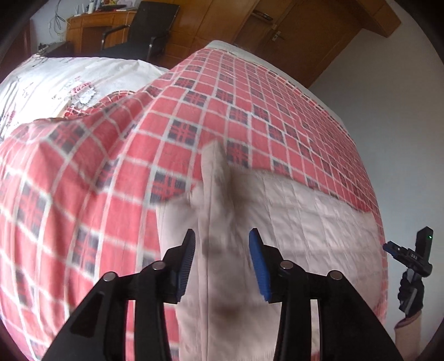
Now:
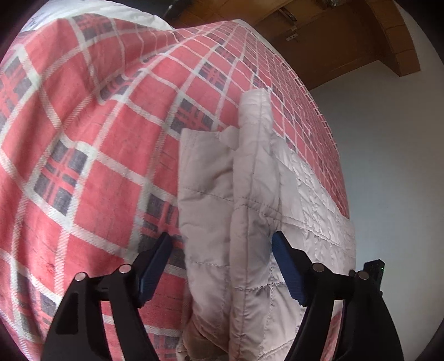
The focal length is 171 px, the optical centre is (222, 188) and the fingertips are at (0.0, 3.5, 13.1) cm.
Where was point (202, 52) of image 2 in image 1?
[170, 110]
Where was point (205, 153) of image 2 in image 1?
[172, 221]
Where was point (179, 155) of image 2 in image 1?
[157, 225]
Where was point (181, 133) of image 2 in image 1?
[156, 208]
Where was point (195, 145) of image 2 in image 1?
[164, 217]
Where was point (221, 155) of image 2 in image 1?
[187, 217]
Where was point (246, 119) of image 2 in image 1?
[204, 177]
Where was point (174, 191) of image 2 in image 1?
[159, 251]
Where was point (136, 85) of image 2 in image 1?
[117, 175]
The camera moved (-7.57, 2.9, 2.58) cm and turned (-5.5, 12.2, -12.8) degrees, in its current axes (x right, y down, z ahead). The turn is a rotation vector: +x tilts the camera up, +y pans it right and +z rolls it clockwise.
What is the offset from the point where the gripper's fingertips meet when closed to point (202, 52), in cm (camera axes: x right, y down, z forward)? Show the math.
Match in image 1: (170, 110)
Lens distortion: significant, but it mostly cancels in the depth
Corrected for the turn = (170, 110) rotated by (5.5, -12.2, 12.8) degrees = (147, 66)
Parallax in x = 147 - 202 = -55 px
Pixels from centre = 147 - 222 = -75 px
Depth = (focal length * move right - pixels from centre * move ahead) / parallax = (171 * (-7.57) - (-75) * 2.58) / (-55) = (-1294.47 - (-193.5)) / (-55) = -1100.97 / (-55) = 20.0 cm
Right of the camera ≈ -3.1 cm
Down from the camera ≈ -20.9 cm
From the fingertips = (right, down, depth) - fingertips = (-3.1, -20.9, 20.0) - (0.0, 3.5, 13.1) = (-3.1, -24.4, 6.9) cm
Between the fingers? no
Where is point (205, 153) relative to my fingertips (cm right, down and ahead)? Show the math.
Match in image 1: (172, 221)
Lens distortion: small
Corrected for the turn = (172, 221) rotated by (5.5, -12.2, 12.8) degrees = (125, 190)
Parallax in x = 125 - 205 = -80 px
Pixels from centre = 125 - 222 = -97 px
Depth = (focal length * move right - pixels from centre * move ahead) / parallax = (171 * (-7.57) - (-97) * 2.58) / (-80) = (-1294.47 - (-250.26)) / (-80) = -1044.21 / (-80) = 13.1 cm
Right of the camera = (x - centre x) * depth / focal length = (205 - 222) * 13.1 / 171 = -1.3 cm
Down from the camera = (y - centre y) * depth / focal length = (153 - 188) * 13.1 / 171 = -2.7 cm
From the fingertips = (right, down, depth) - fingertips = (-1.3, -2.7, 13.1) - (0.0, 3.5, 13.1) = (-1.3, -6.2, 0.0) cm
Between the fingers? no
